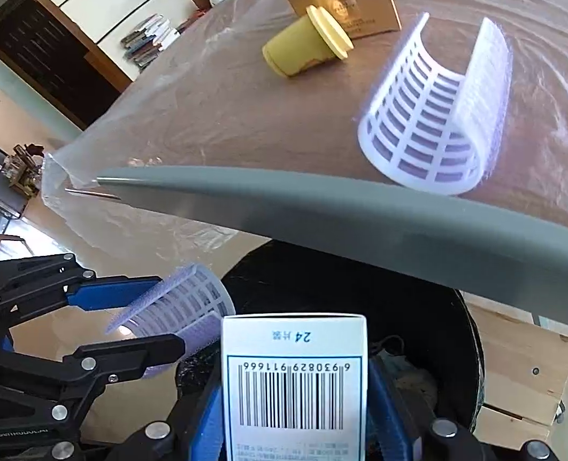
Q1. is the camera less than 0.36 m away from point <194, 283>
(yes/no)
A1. yes

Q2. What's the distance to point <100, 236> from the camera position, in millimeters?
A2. It's about 403 mm away.

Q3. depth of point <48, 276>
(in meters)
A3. About 0.165 m from the camera.

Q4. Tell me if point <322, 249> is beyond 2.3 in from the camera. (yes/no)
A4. yes

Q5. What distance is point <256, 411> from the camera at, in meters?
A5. Point <256, 411> sits about 0.086 m away.

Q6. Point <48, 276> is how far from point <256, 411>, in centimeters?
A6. I'd say 16.2 cm.

